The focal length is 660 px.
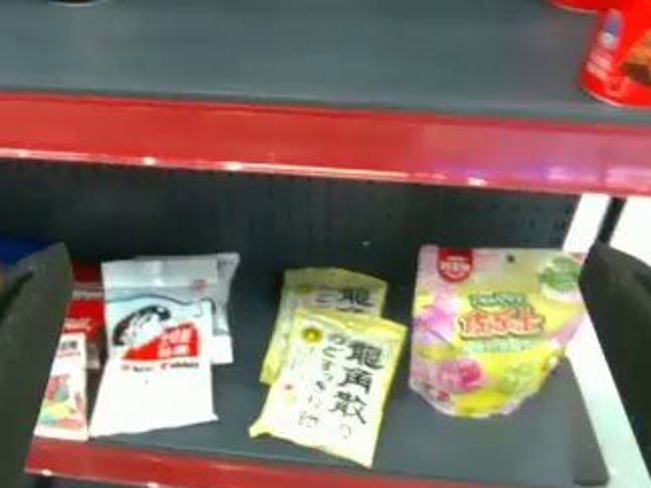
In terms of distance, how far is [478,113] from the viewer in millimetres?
407

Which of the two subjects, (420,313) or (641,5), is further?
(420,313)

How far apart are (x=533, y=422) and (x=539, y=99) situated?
0.450 m

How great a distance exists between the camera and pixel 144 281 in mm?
800

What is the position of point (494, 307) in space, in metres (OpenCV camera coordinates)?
(0.165, 0.063, 0.665)

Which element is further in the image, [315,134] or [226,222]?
[226,222]

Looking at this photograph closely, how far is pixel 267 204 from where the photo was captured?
844 millimetres

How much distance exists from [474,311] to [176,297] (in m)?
0.349

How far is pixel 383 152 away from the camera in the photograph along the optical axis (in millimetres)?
413

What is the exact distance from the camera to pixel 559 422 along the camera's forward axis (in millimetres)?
747

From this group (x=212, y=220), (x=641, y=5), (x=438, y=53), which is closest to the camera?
(x=641, y=5)

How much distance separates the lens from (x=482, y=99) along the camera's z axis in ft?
1.341

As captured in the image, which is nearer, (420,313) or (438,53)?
(438,53)

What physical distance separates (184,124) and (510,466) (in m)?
0.509

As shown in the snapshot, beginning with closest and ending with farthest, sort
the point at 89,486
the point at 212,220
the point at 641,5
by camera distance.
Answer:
1. the point at 641,5
2. the point at 212,220
3. the point at 89,486

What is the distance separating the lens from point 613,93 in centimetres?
41.3

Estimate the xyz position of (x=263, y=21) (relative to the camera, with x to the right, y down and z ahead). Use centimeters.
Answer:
(-4.7, -16.6, 50.9)

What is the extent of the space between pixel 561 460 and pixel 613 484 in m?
0.663

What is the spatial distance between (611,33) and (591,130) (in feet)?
0.181

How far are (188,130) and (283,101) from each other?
6.2cm

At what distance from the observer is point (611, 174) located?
1.353ft

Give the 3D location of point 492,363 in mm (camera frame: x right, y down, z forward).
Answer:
(173, 125, 700)

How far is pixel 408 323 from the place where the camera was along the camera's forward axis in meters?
0.832
